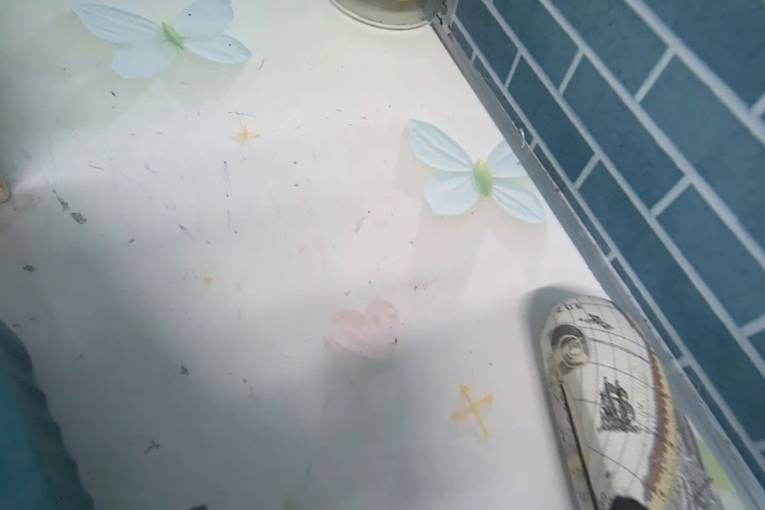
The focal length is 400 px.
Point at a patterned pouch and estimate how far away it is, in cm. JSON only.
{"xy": [611, 403], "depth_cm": 18.9}
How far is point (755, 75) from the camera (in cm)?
22.4
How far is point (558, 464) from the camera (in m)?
0.20
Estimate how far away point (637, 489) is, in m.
0.17
